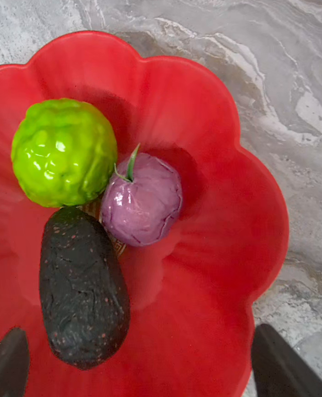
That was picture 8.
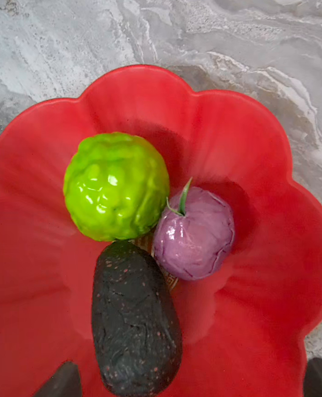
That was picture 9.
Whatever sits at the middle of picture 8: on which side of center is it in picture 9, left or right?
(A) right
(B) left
A

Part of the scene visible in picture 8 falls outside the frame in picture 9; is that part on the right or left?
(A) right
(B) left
A

